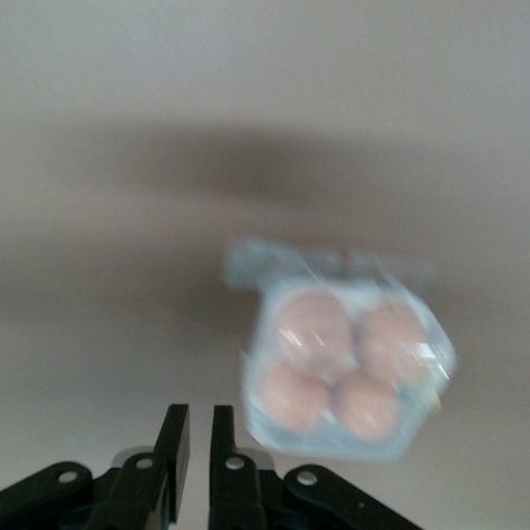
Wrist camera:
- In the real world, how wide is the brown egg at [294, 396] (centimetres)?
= 4.2
